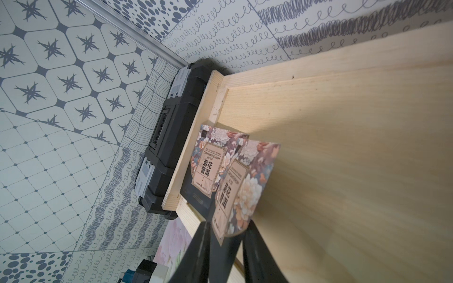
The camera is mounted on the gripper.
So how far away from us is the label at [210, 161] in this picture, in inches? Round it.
7 inches
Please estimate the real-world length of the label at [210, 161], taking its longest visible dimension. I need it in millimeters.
50 millimeters
